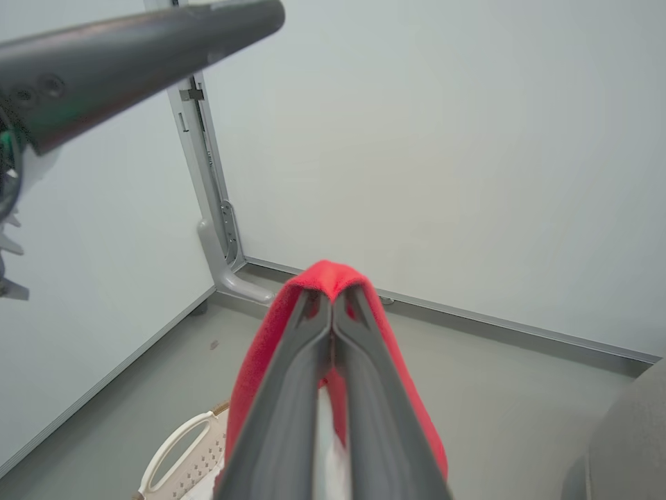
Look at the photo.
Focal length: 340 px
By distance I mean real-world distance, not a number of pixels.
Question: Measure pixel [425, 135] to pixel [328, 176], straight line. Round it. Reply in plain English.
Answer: Pixel [425, 135] and pixel [328, 176] sit about 0.20m from each other.

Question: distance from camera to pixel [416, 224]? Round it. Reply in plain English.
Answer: In this image, the depth of pixel [416, 224] is roughly 0.66m.

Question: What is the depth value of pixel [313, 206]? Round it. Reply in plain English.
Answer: The camera sees pixel [313, 206] at a depth of 0.74m.

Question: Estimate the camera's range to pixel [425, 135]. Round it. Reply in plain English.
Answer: Measured from the camera, pixel [425, 135] is 0.57m away.

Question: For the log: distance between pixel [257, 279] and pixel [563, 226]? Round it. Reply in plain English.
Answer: The actual distance between pixel [257, 279] and pixel [563, 226] is close to 0.72m.

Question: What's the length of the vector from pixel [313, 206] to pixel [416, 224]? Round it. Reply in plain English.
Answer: distance from pixel [313, 206] to pixel [416, 224] is roughly 0.22m

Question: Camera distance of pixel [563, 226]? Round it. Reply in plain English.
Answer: The estimated depth of pixel [563, 226] from the camera is 0.55m.

